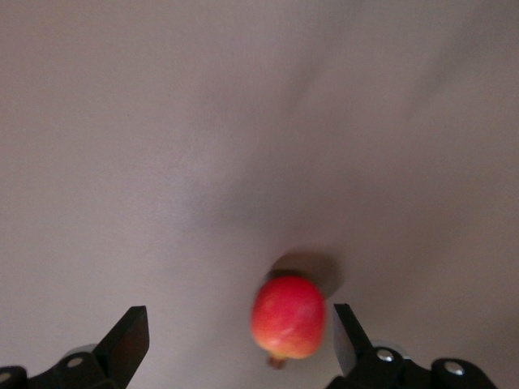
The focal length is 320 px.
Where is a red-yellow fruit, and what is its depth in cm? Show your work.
Position in the image: (289, 309)
Edges: (271, 279), (305, 356)
Span in the image = sqrt((305 - 271)^2 + (356 - 279)^2) = 84 px
True span: about 7.7 cm
Depth = focal length * true span / span in the image = 320 * 7.7 / 84 = 29.3 cm
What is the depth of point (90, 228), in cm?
33.7
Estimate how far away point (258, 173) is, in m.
0.28
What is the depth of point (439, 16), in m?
0.21
